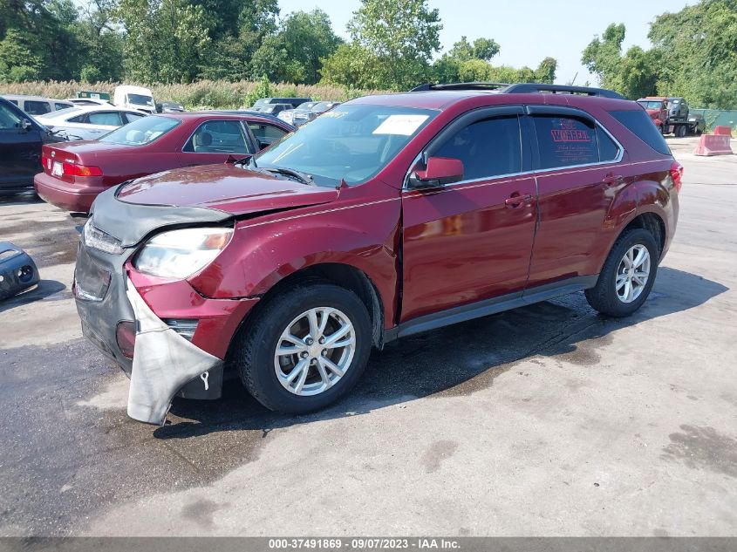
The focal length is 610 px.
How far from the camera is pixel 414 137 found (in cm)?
398

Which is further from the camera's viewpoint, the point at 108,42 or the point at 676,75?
the point at 108,42

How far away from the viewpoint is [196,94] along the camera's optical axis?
42062 mm

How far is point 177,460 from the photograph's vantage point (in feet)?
10.1

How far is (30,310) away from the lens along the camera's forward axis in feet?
16.9

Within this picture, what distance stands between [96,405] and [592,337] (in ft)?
12.3

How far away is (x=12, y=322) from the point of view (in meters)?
4.88

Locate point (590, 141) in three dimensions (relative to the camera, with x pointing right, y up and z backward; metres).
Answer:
(1.79, 1.08, -4.94)

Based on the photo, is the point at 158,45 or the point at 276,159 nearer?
the point at 276,159

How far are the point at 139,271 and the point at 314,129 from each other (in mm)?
2076

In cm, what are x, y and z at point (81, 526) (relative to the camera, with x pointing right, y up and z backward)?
(-122, -106, -260)

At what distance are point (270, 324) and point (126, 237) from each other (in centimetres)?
91

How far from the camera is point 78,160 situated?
7.11m

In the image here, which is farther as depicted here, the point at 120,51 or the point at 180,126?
the point at 120,51

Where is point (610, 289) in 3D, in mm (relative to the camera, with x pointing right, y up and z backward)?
(2080, -120, -5254)

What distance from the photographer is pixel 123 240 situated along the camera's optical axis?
3289 mm

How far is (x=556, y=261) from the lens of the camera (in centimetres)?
471

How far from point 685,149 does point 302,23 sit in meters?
59.1

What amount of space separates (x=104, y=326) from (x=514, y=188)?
2790 mm

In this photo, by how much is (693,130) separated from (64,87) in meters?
38.1

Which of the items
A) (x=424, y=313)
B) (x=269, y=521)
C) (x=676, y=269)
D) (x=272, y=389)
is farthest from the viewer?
(x=676, y=269)

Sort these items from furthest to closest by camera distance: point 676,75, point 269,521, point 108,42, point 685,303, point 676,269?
point 108,42 > point 676,75 > point 676,269 > point 685,303 > point 269,521

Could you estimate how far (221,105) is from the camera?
42.9 meters
